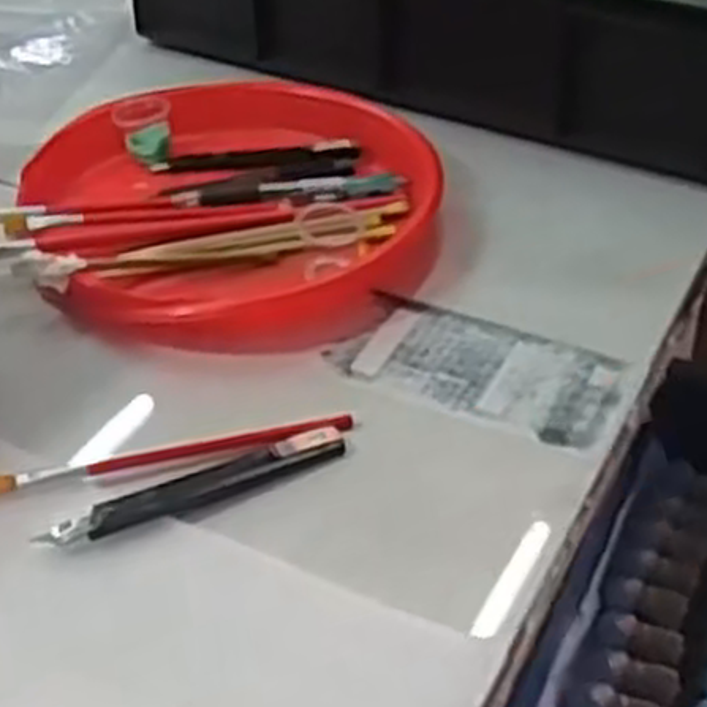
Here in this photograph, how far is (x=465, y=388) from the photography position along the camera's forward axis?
1.997ft

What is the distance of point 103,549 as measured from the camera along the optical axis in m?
0.519

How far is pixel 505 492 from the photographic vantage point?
1.799ft

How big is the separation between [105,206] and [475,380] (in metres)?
0.254

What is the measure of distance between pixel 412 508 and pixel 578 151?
0.346 meters

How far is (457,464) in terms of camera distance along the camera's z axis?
568mm

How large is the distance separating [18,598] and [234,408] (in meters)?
0.141

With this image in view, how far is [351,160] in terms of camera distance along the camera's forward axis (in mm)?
777

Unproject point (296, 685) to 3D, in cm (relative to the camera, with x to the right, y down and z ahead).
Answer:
(-2.1, 12.2, 46.2)

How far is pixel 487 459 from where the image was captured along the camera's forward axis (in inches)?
22.46

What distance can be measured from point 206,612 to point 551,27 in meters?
0.447

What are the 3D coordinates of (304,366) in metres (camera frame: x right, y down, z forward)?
(-0.025, 0.006, 0.626)

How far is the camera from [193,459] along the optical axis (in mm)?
564

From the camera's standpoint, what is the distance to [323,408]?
1.953 feet

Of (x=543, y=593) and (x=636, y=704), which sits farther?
(x=636, y=704)

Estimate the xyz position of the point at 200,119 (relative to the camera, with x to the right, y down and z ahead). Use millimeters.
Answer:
(-100, -153, 786)

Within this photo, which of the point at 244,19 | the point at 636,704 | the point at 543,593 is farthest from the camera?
the point at 244,19

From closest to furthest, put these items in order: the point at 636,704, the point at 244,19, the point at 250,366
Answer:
1. the point at 250,366
2. the point at 636,704
3. the point at 244,19

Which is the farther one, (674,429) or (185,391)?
(674,429)

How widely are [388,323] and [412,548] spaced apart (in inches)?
6.47

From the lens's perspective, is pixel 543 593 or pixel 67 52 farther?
pixel 67 52

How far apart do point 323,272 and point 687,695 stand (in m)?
0.331

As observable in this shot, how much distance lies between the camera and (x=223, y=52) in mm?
902
